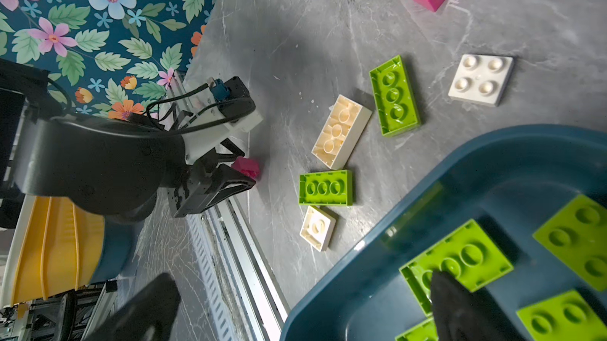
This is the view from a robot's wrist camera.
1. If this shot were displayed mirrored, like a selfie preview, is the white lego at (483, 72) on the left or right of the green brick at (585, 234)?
Right.
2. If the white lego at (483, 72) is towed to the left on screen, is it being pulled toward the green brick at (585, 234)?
No.
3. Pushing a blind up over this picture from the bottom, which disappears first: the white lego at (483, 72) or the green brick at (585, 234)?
The green brick.
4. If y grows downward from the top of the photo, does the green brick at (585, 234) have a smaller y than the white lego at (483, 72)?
No.
